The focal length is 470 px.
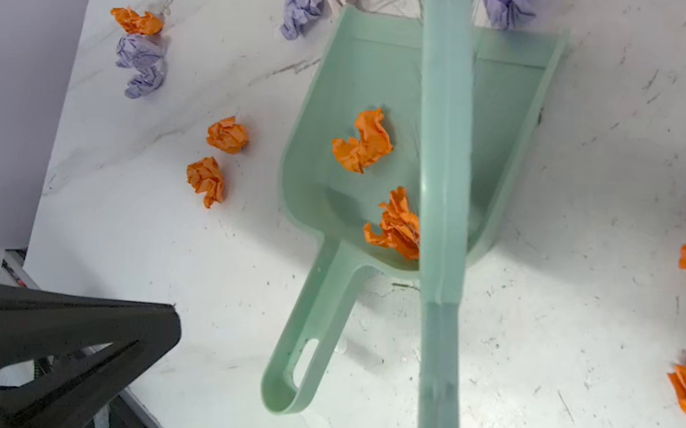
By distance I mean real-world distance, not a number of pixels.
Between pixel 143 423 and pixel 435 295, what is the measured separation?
1.236 ft

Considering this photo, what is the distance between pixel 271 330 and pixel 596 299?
20.4cm

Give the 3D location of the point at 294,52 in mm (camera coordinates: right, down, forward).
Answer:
(-31, -104, 332)

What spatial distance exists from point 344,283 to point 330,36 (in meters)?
0.139

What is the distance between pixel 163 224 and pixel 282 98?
156 millimetres

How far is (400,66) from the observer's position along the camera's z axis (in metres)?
0.265

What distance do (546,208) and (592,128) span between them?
0.127ft

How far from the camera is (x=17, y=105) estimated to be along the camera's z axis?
2.011 feet

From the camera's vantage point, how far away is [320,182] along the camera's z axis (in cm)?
28.4

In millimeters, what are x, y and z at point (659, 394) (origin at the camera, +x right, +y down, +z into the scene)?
(121, 65, 161)

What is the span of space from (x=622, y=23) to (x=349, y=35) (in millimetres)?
157

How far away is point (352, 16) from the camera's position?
28.7 cm

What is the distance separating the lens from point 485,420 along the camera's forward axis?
0.686ft

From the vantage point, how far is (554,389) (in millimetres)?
189

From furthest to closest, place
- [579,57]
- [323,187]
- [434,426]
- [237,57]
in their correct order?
[237,57] → [323,187] → [579,57] → [434,426]

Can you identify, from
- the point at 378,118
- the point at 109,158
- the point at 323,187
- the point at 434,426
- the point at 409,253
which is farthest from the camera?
the point at 109,158

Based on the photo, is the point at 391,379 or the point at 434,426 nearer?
the point at 434,426

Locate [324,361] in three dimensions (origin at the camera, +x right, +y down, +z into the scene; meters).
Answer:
(-0.008, 0.070, 0.244)

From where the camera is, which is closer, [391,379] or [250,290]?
[391,379]

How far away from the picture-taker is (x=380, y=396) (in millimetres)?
251

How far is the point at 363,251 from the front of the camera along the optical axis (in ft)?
0.780

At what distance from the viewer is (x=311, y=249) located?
0.299 m

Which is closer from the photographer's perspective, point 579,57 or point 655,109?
point 655,109
